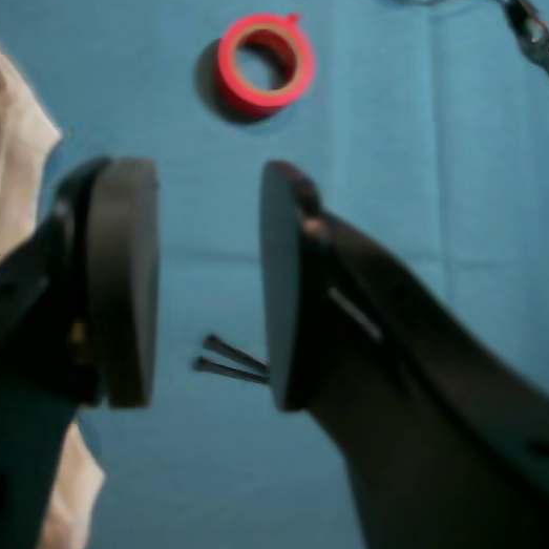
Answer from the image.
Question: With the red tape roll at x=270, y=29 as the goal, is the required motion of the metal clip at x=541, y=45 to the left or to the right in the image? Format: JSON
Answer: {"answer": "left"}

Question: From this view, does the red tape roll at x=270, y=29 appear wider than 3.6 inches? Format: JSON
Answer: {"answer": false}

